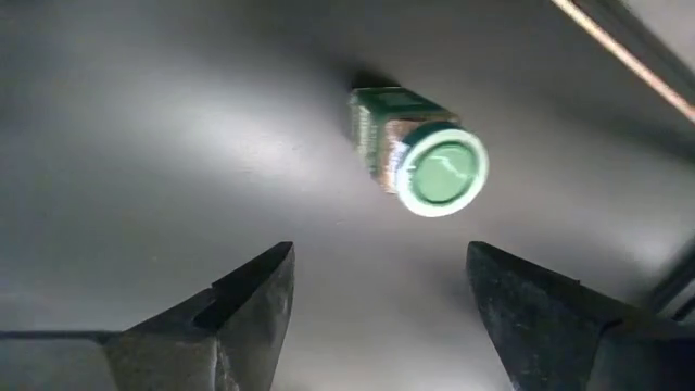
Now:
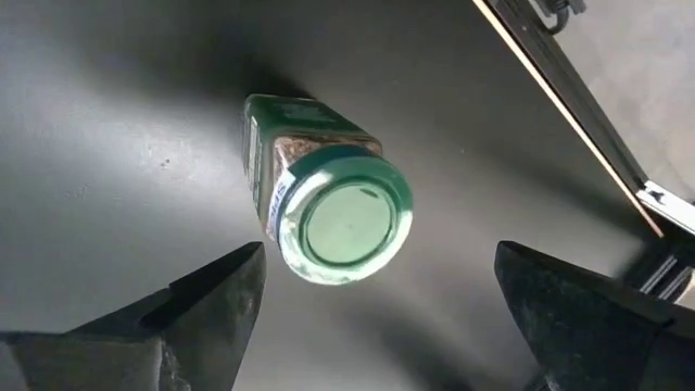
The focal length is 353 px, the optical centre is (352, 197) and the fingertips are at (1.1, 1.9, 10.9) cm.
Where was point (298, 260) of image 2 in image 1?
[411, 201]
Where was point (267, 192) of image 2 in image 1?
[383, 160]
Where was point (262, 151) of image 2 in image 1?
[376, 131]
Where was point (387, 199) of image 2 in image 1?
[467, 156]
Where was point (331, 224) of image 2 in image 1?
[430, 177]
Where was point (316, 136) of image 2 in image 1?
[415, 117]
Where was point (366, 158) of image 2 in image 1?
[449, 129]
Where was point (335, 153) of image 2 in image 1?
[428, 129]
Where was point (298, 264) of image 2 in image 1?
[411, 204]
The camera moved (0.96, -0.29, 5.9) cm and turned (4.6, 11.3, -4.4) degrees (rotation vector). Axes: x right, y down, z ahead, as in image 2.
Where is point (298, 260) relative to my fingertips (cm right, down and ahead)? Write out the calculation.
In image 1: (411, 201)
Lens distortion: small
With the camera's turn undone = (411, 201) rotated by (-4.6, -11.3, 4.4) degrees = (339, 231)
Disparity in x = 339 - 298 = 41 px
Pixels from centre = 339 - 352 = -13 px
Depth = (focal length * move right - pixels from centre * move ahead) / disparity = (353 * 0.96 - (-13) * 5.9) / 41 = (338.88 - (-76.7)) / 41 = 415.58 / 41 = 10.1 cm
Right of the camera = (x - centre x) * depth / focal length = (298 - 352) * 10.1 / 353 = -1.5 cm
Down from the camera = (y - centre y) * depth / focal length = (260 - 197) * 10.1 / 353 = 1.8 cm
From the fingertips = (right, down, depth) - fingertips = (-1.5, 1.8, 10.1) - (1.1, 1.9, 10.9) = (-2.6, -0.1, -0.8) cm
Would the fingertips close on that exact spot? maybe
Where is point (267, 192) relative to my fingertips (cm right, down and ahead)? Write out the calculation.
In image 1: (383, 160)
Lens distortion: small
With the camera's turn undone = (383, 160) rotated by (-4.6, -11.3, 4.4) degrees = (315, 188)
Disparity in x = 315 - 267 = 48 px
Pixels from centre = 315 - 352 = -37 px
Depth = (focal length * move right - pixels from centre * move ahead) / disparity = (353 * 0.96 - (-37) * 5.9) / 48 = (338.88 - (-218.3)) / 48 = 557.18 / 48 = 11.6 cm
Right of the camera = (x - centre x) * depth / focal length = (267 - 352) * 11.6 / 353 = -2.8 cm
Down from the camera = (y - centre y) * depth / focal length = (192 - 197) * 11.6 / 353 = -0.2 cm
From the fingertips = (right, down, depth) - fingertips = (-2.8, -0.2, 11.6) - (1.1, 1.9, 10.9) = (-3.9, -2.1, 0.7) cm
Would the fingertips close on that exact spot? maybe
